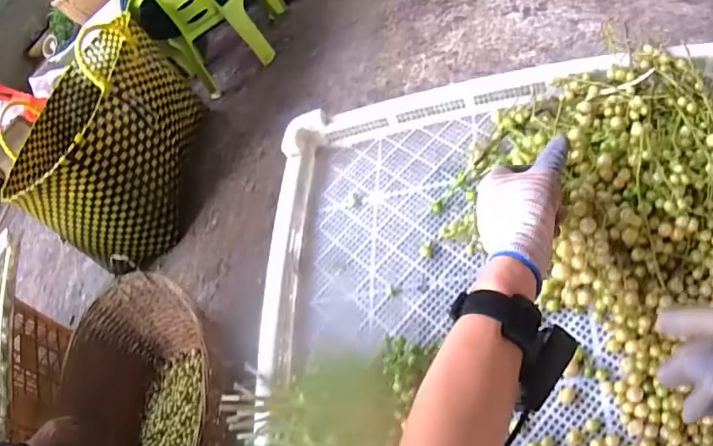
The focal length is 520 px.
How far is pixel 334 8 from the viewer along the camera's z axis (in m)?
1.902

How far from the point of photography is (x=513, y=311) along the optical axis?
0.343 metres

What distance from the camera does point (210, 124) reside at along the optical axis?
159.1 cm

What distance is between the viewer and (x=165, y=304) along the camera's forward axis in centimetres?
107.1

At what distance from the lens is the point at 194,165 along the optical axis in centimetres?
150.1

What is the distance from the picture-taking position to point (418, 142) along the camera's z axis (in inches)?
30.23

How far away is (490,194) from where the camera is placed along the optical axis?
1.472 feet

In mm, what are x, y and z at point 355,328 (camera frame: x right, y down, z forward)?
(-3, 128, 641)

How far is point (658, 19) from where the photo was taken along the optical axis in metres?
1.105

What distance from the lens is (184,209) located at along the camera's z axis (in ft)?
4.780
